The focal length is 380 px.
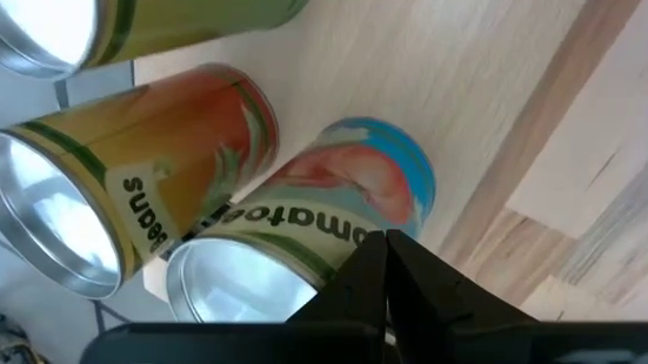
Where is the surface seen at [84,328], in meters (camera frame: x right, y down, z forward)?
(-1.710, 1.047, 2.806)

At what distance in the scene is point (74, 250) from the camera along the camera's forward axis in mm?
151

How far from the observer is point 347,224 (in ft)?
0.381

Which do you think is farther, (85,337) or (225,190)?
(85,337)

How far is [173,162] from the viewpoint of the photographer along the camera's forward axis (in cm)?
14.4

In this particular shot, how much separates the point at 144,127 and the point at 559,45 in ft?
0.502

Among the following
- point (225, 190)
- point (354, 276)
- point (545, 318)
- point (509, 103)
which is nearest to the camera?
point (354, 276)

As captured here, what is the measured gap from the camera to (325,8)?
16.1 cm

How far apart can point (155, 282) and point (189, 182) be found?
0.313m

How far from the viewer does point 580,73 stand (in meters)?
0.169

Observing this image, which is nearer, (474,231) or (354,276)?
(354,276)

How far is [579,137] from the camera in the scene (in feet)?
0.595

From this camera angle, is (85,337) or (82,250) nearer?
(82,250)

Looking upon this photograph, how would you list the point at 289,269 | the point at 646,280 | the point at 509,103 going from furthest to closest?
the point at 646,280
the point at 509,103
the point at 289,269

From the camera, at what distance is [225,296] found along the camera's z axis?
115 millimetres

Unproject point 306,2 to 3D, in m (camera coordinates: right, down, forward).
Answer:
(-0.007, -0.077, 0.163)

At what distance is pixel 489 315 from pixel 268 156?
0.510 feet

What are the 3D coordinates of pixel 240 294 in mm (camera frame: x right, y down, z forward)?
(-24, 33, 112)

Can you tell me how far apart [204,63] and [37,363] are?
4168 millimetres

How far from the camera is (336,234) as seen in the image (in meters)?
0.111

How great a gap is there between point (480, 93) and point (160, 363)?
5.82 inches

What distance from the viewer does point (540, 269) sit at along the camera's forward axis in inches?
8.77

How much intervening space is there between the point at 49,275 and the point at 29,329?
408.8cm
